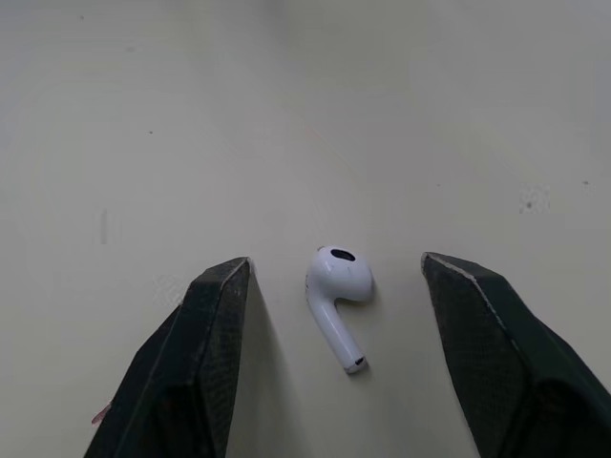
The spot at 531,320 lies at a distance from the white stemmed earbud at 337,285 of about 4.4 cm.
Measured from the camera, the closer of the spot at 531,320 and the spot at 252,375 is the spot at 531,320.
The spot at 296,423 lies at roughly 8.8 cm from the camera.
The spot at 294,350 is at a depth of 9.5 cm.
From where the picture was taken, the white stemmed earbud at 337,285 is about 9.6 cm away.
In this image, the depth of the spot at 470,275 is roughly 7.8 cm.
